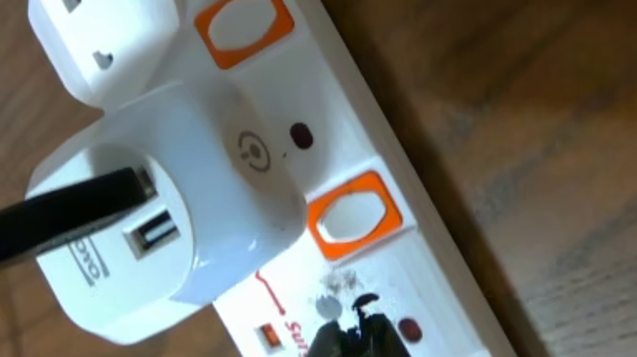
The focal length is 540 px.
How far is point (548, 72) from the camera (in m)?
0.128
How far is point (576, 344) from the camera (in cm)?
14.0
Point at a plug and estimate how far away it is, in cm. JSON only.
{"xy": [148, 269], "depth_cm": 11.4}
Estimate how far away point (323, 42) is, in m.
0.134
